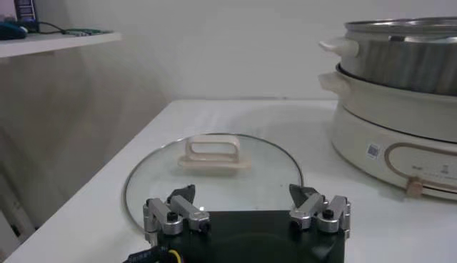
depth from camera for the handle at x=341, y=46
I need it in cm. 35.4 cm.
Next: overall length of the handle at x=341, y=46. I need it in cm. 5.3 cm.
